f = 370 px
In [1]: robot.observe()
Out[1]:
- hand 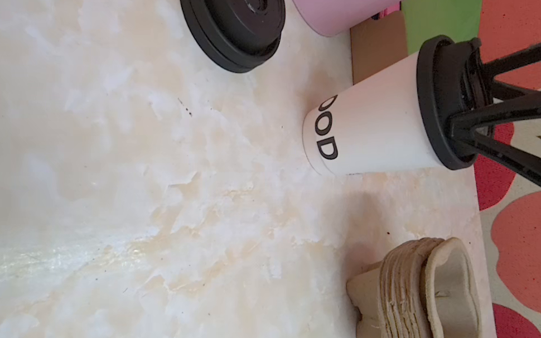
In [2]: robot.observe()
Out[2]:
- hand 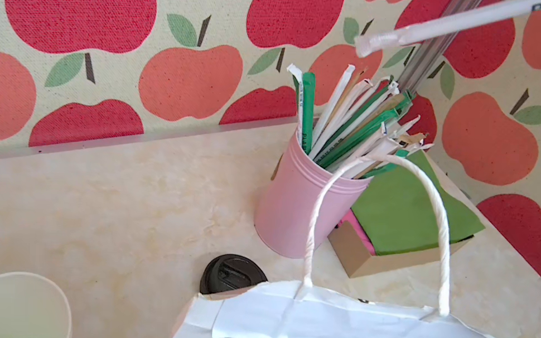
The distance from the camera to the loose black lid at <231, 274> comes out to 46.3 cm.
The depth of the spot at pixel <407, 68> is 91.8 cm.
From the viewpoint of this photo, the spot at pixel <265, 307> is 19.4 cm away.
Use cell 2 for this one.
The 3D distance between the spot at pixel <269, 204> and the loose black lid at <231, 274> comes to 10.7 cm.
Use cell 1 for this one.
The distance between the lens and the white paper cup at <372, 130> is 31.0 cm.
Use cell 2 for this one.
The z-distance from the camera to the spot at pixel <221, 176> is 59.4 cm.
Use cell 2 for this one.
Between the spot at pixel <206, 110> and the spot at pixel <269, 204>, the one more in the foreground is the spot at pixel <269, 204>.
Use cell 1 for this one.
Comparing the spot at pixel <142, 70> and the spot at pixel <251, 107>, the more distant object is the spot at pixel <251, 107>.
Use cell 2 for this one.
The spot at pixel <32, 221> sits 42.9 cm from the camera.
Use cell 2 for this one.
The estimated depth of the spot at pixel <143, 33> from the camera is 49.7 cm.
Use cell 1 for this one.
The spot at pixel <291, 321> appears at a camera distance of 29.7 cm.
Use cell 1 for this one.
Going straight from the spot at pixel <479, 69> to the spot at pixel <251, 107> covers 15.4 cm.
